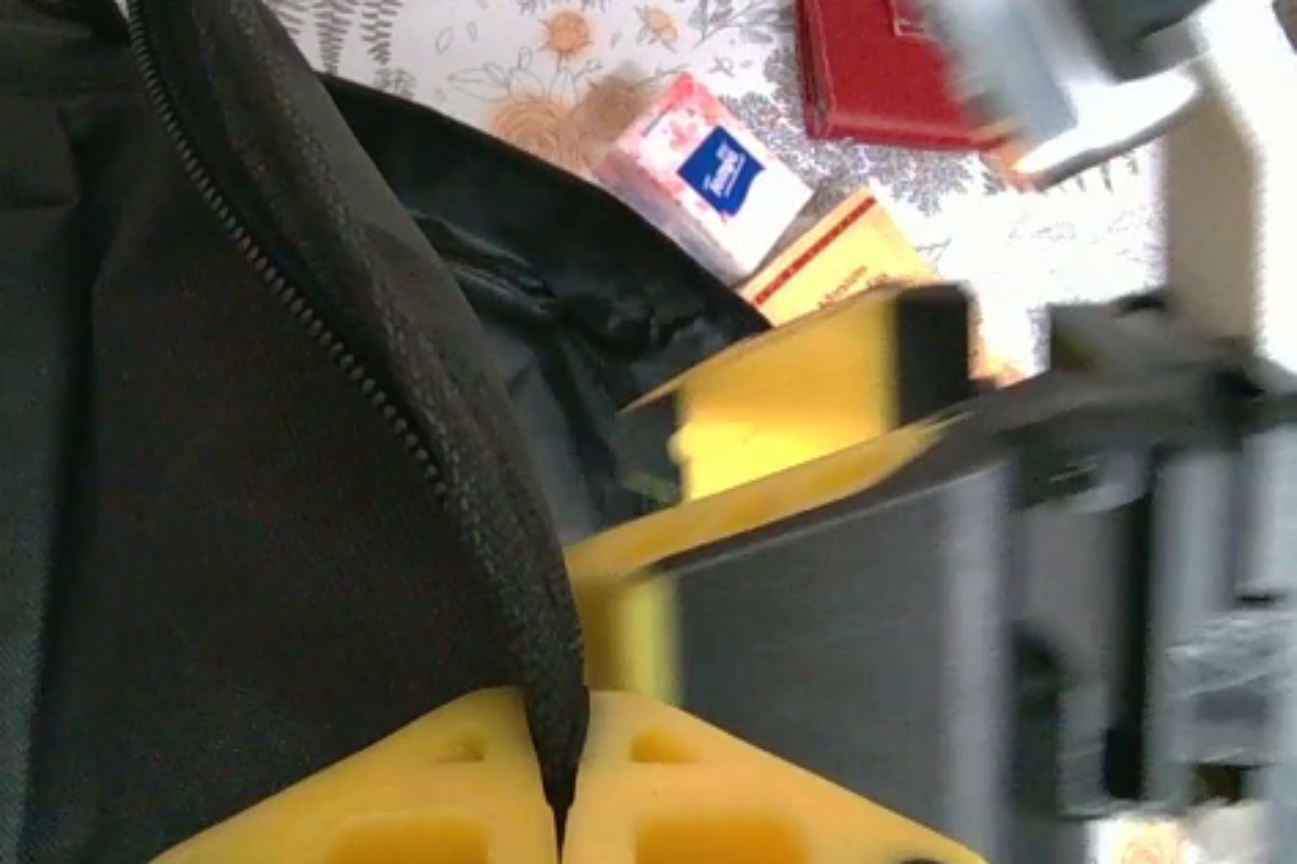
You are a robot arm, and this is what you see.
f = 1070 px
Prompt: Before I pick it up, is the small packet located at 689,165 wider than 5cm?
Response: Yes.

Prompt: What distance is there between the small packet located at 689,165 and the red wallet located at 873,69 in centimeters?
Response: 12.1cm.

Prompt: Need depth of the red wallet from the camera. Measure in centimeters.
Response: 48.4cm.

